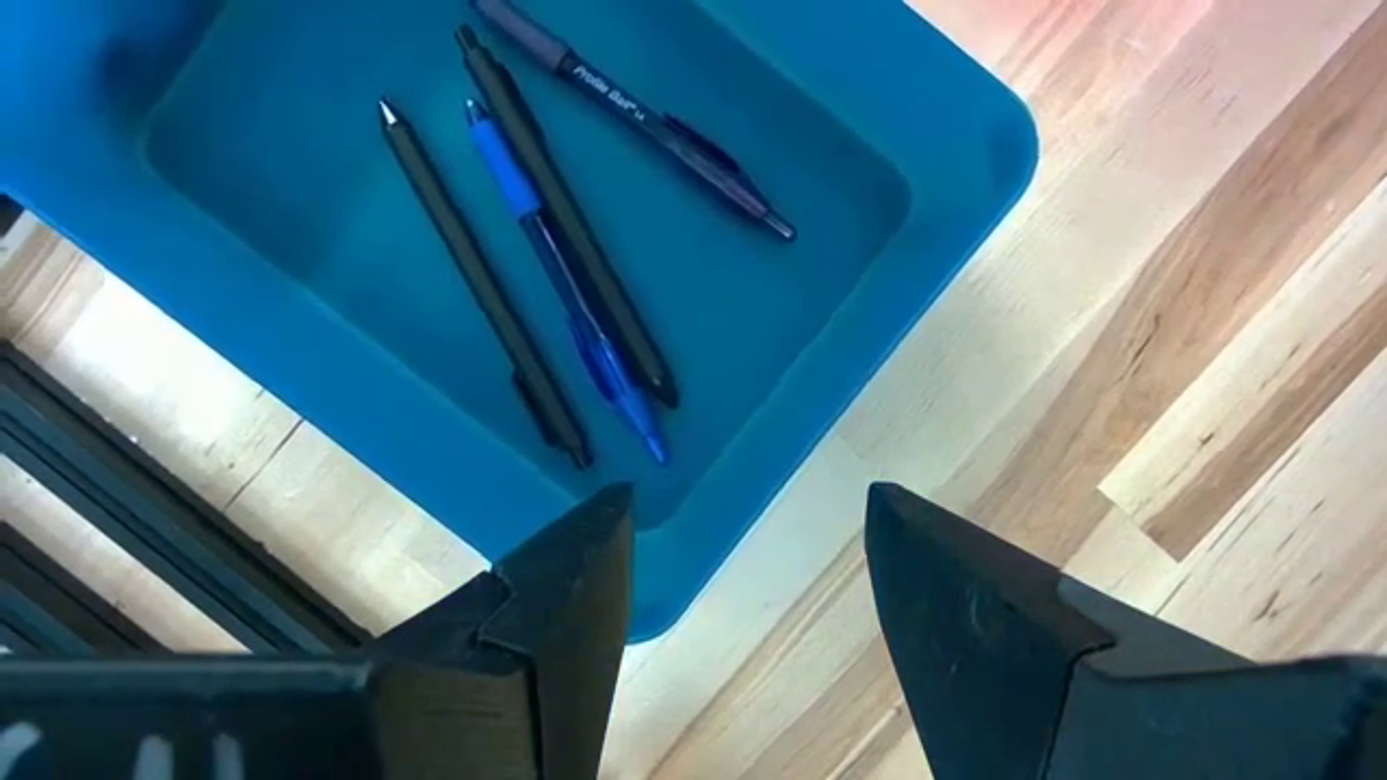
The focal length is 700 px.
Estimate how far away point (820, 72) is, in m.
0.238
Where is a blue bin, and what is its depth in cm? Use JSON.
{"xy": [196, 152], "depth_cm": 24.7}
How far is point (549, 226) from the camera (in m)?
0.245
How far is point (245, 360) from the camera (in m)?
0.190
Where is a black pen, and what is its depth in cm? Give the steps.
Position in the image: (532, 378)
Opposite edges: (379, 105), (582, 467)
Size in pixels = sqrt((582 - 379)**2 + (467 - 105)**2) = 415 px
Physical size ~ 14.6 cm
Depth = focal length * physical size / size in pixels = 700 * 14.6 / 415 = 24.6 cm
